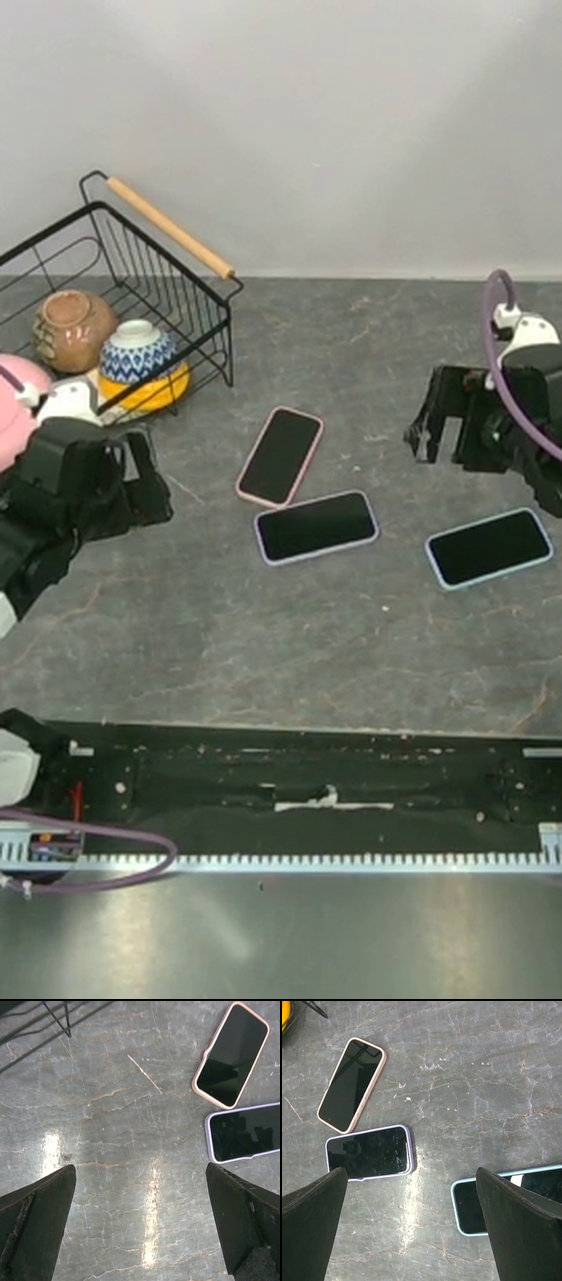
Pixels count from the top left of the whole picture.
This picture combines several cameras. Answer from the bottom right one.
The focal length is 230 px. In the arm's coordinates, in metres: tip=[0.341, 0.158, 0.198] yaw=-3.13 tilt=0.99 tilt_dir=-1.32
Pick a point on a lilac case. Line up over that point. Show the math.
Lilac case: at (369, 1151)
Spot straight below the gripper: (457, 1166)
Error right in the picture ≈ -0.134 m
Error up in the picture ≈ 0.022 m
Picture right, in the arm's axes = (cos(yaw), sin(yaw)) = (cos(-3.13), sin(-3.13)) = (-1.000, -0.012)
Picture up, in the arm's axes = (-sin(yaw), cos(yaw)) = (0.012, -1.000)
Move = error right · picture right + error up · picture up = -0.134 · (-1.000, -0.012) + 0.022 · (0.012, -1.000) = (0.134, -0.020) m
New position = tip + move = (0.341, 0.158) + (0.134, -0.020) = (0.475, 0.138) m
Distance to move = √(0.134² + (-0.020)²) = 0.135 m
Lined up to begin with (within 0.02 m)? 0.135 ≥ 0.02, so no
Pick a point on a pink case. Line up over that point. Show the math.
Pink case: at (352, 1084)
Spot straight below the gripper: (457, 1166)
Error right in the picture ≈ -0.164 m
Error up in the picture ≈ 0.132 m
Picture right, in the arm's axes = (cos(yaw), sin(yaw)) = (cos(-3.13), sin(-3.13)) = (-1.000, -0.012)
Picture up, in the arm's axes = (-sin(yaw), cos(yaw)) = (0.012, -1.000)
Move = error right · picture right + error up · picture up = -0.164 · (-1.000, -0.012) + 0.132 · (0.012, -1.000) = (0.166, -0.130) m
New position = tip + move = (0.341, 0.158) + (0.166, -0.130) = (0.507, 0.028) m
Distance to move = √(0.166² + (-0.130)²) = 0.211 m
Lined up to begin with (within 0.02 m)? 0.211 ≥ 0.02, so no
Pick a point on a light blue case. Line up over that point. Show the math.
Light blue case: at (551, 1186)
Spot straight below the gripper: (457, 1166)
Error right in the picture ≈ 0.115 m
Error up in the picture ≈ -0.025 m
Picture right, in the arm's axes = (cos(yaw), sin(yaw)) = (cos(-3.13), sin(-3.13)) = (-1.000, -0.012)
Picture up, in the arm's axes = (-sin(yaw), cos(yaw)) = (0.012, -1.000)
Move = error right · picture right + error up · picture up = 0.115 · (-1.000, -0.012) + (-0.025) · (0.012, -1.000) = (-0.115, 0.024) m
New position = tip + move = (0.341, 0.158) + (-0.115, 0.024) = (0.226, 0.182) m
Distance to move = √((-0.115)² + 0.024²) = 0.117 m
Lined up to begin with (within 0.02 m)? 0.117 ≥ 0.02, so no
